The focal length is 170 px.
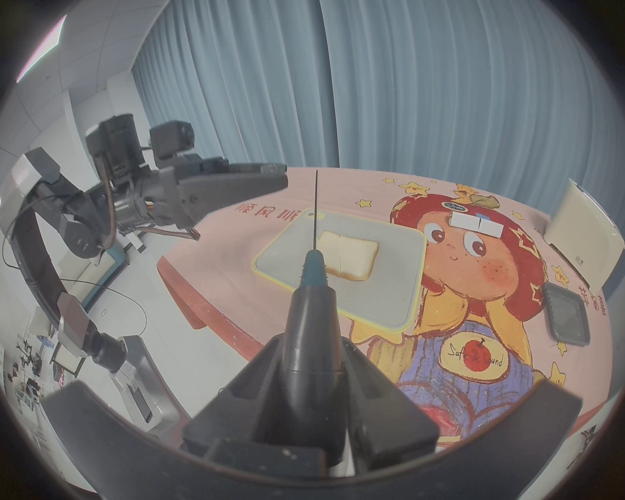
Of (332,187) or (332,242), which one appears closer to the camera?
(332,242)

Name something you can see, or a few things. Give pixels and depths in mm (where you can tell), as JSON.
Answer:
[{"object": "small dark tray", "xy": [567, 315]}, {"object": "knife", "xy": [314, 268], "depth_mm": 80}]

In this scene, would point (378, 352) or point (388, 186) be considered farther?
point (388, 186)

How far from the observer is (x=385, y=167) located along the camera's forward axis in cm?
91.9

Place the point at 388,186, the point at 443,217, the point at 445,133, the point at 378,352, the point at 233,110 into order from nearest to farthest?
the point at 378,352 → the point at 443,217 → the point at 388,186 → the point at 445,133 → the point at 233,110

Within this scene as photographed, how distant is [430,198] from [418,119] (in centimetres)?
65.0

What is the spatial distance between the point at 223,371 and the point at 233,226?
36.56 inches

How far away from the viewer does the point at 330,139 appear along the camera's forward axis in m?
0.917

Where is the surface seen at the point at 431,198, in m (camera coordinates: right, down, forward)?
(0.293, -0.127, 0.355)

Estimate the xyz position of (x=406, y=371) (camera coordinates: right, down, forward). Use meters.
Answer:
(0.098, 0.126, 0.138)

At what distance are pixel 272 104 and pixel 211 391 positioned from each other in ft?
5.981

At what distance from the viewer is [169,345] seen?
93.3cm

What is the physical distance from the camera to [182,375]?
0.782 meters

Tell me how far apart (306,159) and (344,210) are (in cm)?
91.5

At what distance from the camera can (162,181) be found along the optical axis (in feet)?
0.298

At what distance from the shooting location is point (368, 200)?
0.383 m

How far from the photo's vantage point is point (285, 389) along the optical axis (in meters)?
0.054

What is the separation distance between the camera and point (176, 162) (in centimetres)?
9.9
